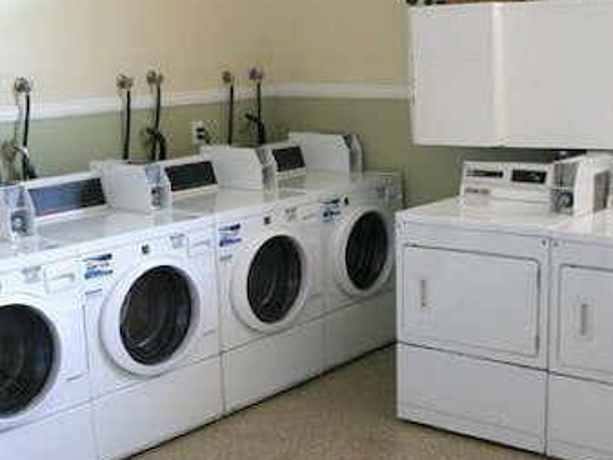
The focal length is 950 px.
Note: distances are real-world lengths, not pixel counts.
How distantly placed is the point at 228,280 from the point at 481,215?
1.07 meters

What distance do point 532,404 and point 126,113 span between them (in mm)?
2304

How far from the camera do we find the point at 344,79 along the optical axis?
16.3 ft

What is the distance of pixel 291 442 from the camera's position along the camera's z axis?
12.4 feet

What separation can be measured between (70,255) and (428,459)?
1.54 metres

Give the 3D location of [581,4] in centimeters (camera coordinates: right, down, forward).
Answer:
(107, -88, 369)

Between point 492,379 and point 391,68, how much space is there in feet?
5.92

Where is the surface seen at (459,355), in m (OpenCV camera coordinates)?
(0.60, 0.50, 3.74)

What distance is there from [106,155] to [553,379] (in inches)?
90.2

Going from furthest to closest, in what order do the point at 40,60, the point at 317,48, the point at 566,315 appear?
the point at 317,48 > the point at 40,60 > the point at 566,315

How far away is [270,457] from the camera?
3671mm

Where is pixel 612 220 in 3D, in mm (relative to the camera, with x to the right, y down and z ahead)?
(1146, -34, 3539)

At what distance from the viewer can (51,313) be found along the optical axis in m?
3.31

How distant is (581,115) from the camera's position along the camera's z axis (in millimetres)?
3788

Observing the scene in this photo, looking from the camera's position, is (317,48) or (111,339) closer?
(111,339)

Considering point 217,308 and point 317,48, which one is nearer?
point 217,308

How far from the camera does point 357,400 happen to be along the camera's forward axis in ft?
13.7

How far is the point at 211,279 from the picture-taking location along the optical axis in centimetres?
387

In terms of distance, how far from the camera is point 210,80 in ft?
16.1

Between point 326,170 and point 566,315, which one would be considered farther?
point 326,170

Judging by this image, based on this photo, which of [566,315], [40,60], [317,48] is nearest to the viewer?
[566,315]

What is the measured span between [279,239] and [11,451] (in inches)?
57.5

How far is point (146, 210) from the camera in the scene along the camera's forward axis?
155 inches
